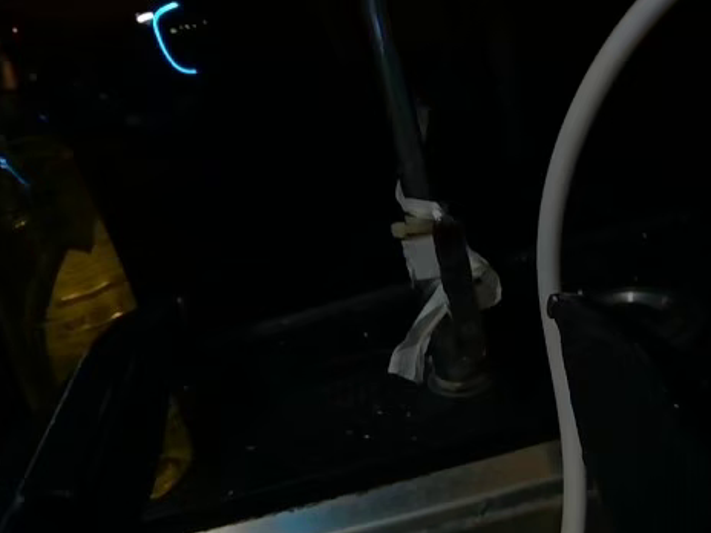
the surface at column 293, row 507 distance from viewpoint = 0.328 metres
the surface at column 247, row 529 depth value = 0.325 metres
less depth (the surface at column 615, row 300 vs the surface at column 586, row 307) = The surface at column 586, row 307
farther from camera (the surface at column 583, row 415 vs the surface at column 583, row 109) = The surface at column 583, row 109
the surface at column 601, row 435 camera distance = 0.093 metres
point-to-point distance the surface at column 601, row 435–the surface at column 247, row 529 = 0.273 metres
